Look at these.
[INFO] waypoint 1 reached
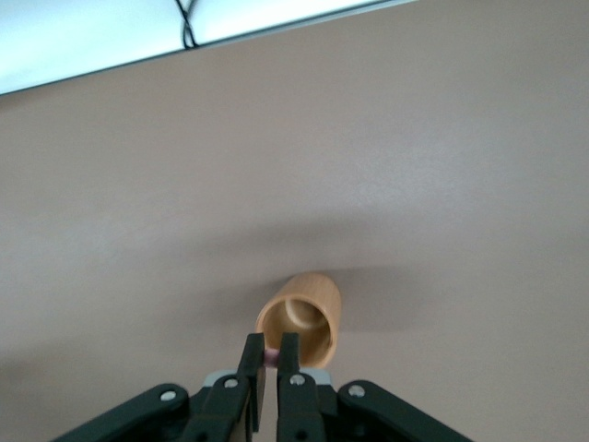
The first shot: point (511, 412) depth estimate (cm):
43.8
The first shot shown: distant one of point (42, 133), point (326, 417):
point (42, 133)
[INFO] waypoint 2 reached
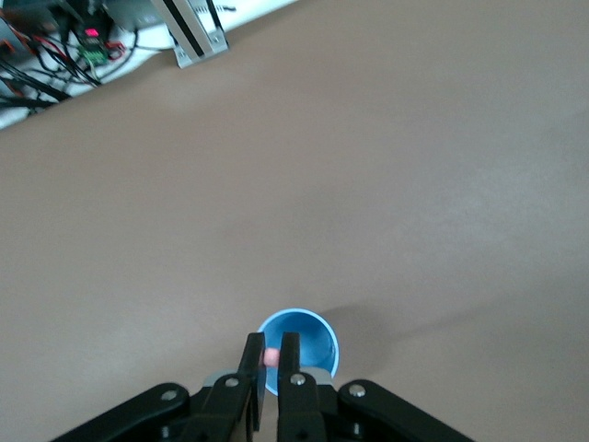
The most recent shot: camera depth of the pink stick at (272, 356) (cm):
16.1
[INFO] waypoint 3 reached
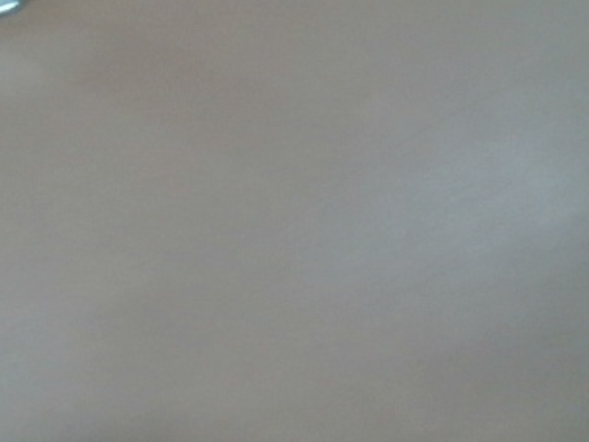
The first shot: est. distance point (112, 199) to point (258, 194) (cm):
21.5
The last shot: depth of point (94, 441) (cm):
44.1
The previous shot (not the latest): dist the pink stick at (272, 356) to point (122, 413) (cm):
7.2
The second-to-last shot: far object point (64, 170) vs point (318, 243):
point (64, 170)
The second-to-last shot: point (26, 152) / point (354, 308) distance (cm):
55.7
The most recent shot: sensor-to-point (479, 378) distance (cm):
45.8
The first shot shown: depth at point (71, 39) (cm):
51.0
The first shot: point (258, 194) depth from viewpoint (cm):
47.6
